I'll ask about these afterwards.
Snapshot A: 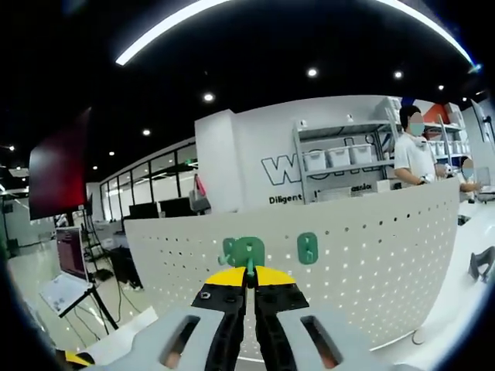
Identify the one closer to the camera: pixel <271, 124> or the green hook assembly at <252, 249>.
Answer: the green hook assembly at <252, 249>
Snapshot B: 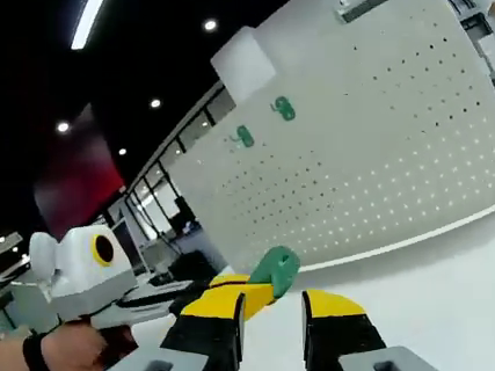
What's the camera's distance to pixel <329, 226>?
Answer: 0.44 meters
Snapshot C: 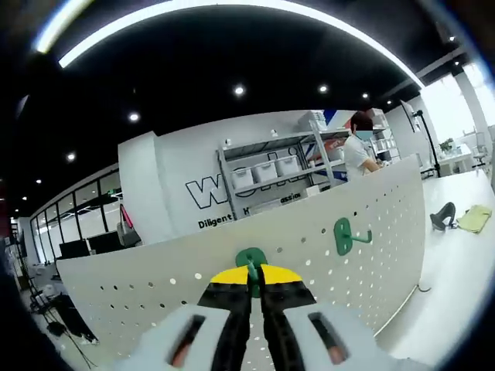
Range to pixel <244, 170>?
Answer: 2.12 meters
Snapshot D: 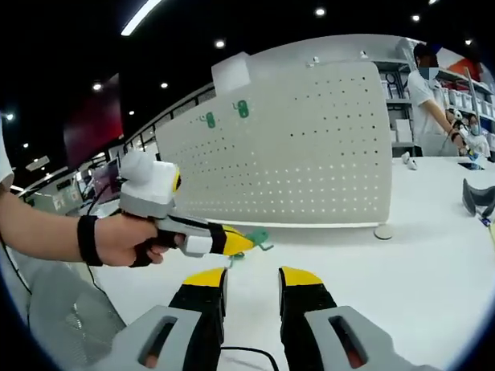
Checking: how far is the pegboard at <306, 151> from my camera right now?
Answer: 0.35 meters
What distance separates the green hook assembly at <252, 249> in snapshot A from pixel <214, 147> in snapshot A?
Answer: 2.69 meters
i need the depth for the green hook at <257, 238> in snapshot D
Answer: 0.24 meters
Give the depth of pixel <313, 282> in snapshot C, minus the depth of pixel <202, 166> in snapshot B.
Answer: -0.43 meters
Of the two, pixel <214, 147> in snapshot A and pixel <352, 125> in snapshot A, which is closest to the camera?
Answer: pixel <352, 125> in snapshot A
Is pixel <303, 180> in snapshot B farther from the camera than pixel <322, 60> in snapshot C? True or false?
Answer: false
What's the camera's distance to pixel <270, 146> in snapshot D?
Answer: 0.38 meters
